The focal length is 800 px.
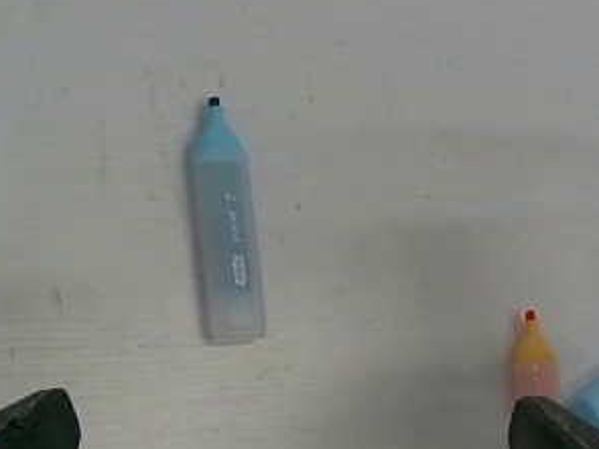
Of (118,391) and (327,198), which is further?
(327,198)

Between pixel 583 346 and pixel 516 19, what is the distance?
0.18m

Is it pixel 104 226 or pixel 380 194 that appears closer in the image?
pixel 104 226

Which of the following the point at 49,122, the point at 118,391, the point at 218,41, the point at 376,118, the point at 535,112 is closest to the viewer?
the point at 118,391

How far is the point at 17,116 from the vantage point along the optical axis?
0.31 m

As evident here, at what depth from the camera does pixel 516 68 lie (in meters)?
0.44

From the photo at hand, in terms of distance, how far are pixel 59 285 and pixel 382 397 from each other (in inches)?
5.69

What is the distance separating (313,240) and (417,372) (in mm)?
76

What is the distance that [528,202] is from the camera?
0.42m

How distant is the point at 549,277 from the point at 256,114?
173 mm

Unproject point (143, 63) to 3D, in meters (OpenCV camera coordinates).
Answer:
(-0.065, -0.066, 0.343)

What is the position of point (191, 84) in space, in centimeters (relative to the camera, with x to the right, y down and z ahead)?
(-4.6, -5.9, 35.0)

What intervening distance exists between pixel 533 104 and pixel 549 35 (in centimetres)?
4.9

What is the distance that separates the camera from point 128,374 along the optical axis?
30.1 cm

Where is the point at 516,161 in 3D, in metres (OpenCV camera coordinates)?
(0.114, -0.032, 0.423)

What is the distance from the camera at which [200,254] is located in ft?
1.08

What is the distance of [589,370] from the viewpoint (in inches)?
15.89

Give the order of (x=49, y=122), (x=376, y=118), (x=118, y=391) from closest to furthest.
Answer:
(x=118, y=391) < (x=49, y=122) < (x=376, y=118)

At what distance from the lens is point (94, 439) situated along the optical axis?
0.29 meters

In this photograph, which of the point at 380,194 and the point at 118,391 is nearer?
the point at 118,391

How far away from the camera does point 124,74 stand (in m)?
0.34

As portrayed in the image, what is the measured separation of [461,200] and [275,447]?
159mm

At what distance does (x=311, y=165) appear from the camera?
1.198 ft
